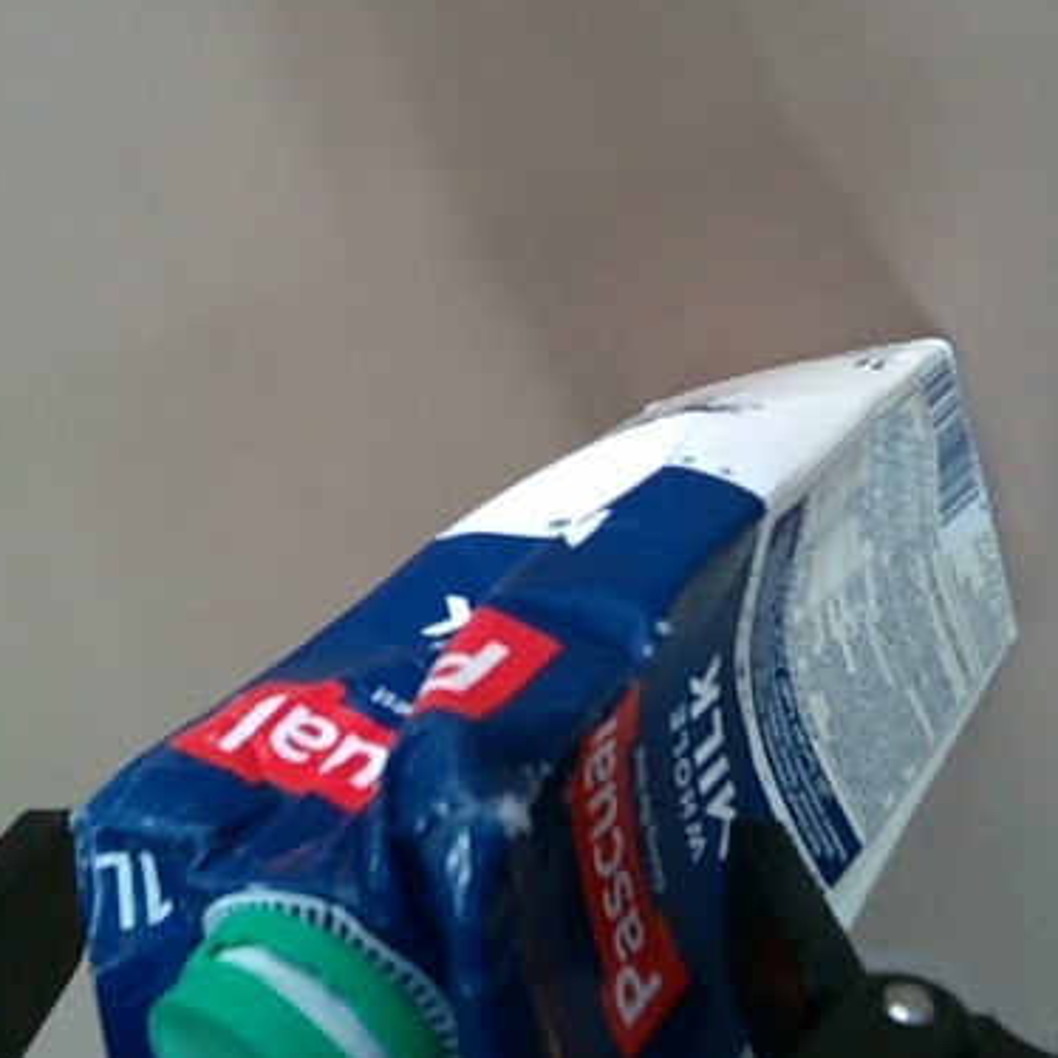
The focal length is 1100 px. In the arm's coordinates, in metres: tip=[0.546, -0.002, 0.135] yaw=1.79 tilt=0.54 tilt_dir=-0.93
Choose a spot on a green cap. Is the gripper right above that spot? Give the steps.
Green cap: pixel (284, 1022)
Going straight down, the gripper lands at: (689, 538)
Error right in the picture: about 0.026 m (measured in the arm's xy plane; from this camera angle, the point appears left of the landing spot)
Error up in the picture: about 0.036 m (measured in the arm's xy plane; from this camera angle, the point appears below the landing spot)
Picture right, in the arm's axes = (cos(yaw), sin(yaw)) = (cos(1.79), sin(1.79)) = (-0.217, 0.976)
Picture up, in the arm's axes = (-sin(yaw), cos(yaw)) = (-0.976, -0.217)
Move = error right * picture right + error up * picture up = 0.026 * (-0.217, 0.976) + 0.036 * (-0.976, -0.217) = (-0.041, 0.018) m
New position = tip + move = (0.546, -0.002) + (-0.041, 0.018) = (0.505, 0.016) m
Length of the move = sqrt((-0.041)^2 + 0.018^2) = 0.045 m
Lined up (within 0.02 m)? 0.045 >= 0.02, so no
